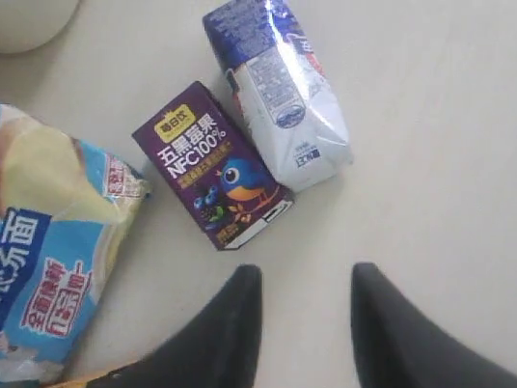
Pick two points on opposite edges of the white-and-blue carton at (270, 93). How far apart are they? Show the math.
Actual size ≈ 4.6 cm
Edge pixels: (241, 107), (321, 70)
Size in the image = sqrt((321 - 241)^2 + (107 - 70)^2) = 88 px
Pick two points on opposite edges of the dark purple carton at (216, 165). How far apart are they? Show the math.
Actual size ≈ 4.9 cm
Edge pixels: (178, 197), (246, 141)
Size in the image = sqrt((246 - 178)^2 + (197 - 141)^2) = 88 px
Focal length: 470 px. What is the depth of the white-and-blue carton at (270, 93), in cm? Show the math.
Distance from the camera = focal length * actual size / size in the image = 470 * 4.6 / 88 = 24.6 cm
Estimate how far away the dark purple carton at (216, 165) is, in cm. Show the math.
Distance from the camera = focal length * actual size / size in the image = 470 * 4.9 / 88 = 26.2 cm
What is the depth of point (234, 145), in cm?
25.8
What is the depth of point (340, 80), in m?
0.29
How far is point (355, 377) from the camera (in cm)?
27.0
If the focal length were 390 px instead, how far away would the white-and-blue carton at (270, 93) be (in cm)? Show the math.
Distance from the camera = focal length * actual size / size in the image = 390 * 4.6 / 88 = 20.4 cm
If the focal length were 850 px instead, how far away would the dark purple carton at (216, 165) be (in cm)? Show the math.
Distance from the camera = focal length * actual size / size in the image = 850 * 4.9 / 88 = 47.3 cm
